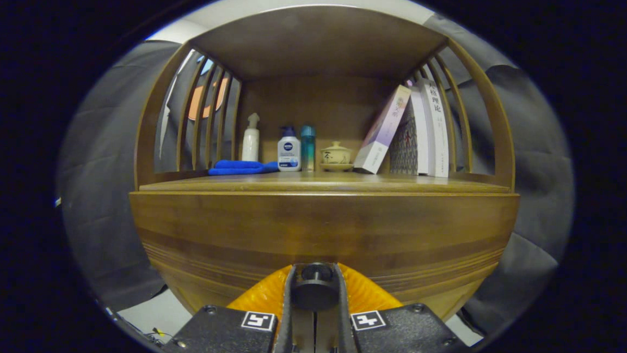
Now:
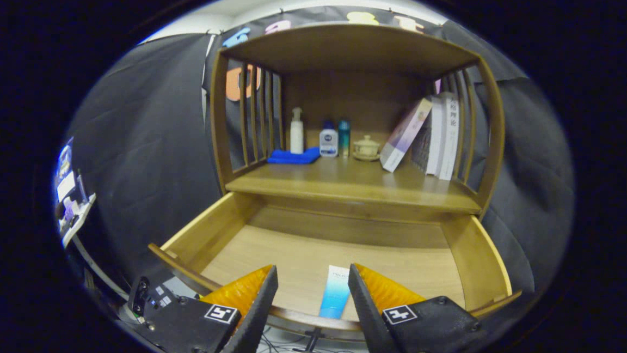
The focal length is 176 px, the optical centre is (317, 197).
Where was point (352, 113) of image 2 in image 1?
[318, 119]
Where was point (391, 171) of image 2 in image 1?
[373, 171]
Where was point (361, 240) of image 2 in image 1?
hidden
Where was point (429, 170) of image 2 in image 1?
[420, 166]
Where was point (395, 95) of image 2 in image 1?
[366, 97]
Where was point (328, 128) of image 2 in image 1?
[288, 135]
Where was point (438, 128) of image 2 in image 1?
[421, 116]
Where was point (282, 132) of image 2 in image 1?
[234, 145]
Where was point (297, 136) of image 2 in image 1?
[251, 146]
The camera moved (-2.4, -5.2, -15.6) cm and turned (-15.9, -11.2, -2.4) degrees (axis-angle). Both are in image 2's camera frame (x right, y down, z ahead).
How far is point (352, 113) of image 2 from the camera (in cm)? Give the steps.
In image 1: (318, 119)
Lens distortion: too large to triangulate
Depth: about 52.9 cm
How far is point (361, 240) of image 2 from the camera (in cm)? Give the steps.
In image 1: hidden, so can't triangulate
Depth: about 34.9 cm
